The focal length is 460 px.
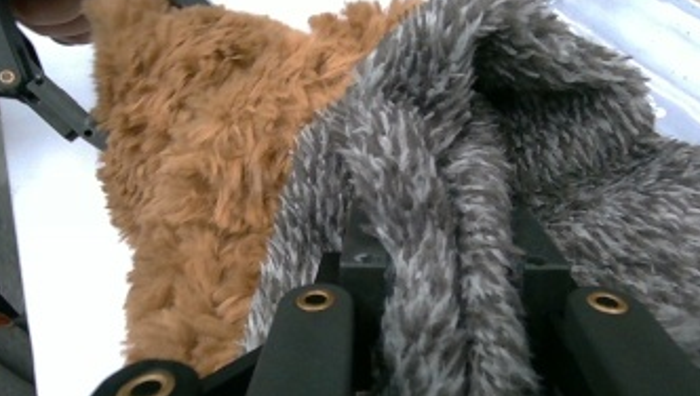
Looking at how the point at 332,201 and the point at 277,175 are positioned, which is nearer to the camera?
the point at 332,201

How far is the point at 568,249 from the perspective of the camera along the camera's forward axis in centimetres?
9.7

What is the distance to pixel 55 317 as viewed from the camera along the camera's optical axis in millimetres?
256

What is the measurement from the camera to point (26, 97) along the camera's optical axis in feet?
0.65

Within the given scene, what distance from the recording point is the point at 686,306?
84mm

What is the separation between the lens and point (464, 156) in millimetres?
89

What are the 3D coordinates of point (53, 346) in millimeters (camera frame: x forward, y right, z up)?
(246, -150, -76)

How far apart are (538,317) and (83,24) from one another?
0.27 meters

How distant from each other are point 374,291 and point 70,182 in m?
0.31

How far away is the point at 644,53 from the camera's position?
0.31m

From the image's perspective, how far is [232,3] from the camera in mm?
424

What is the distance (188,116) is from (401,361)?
136 millimetres

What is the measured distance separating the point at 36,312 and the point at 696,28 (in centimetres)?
47.0

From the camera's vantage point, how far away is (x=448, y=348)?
0.225 feet

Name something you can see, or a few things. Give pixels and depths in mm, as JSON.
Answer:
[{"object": "grey furry garment", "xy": [574, 184], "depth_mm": 108}]

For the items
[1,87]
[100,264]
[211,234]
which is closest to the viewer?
[211,234]

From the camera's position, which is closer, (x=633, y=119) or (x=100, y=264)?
(x=633, y=119)

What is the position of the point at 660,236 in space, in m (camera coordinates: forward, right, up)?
(0.091, 0.065, -0.008)
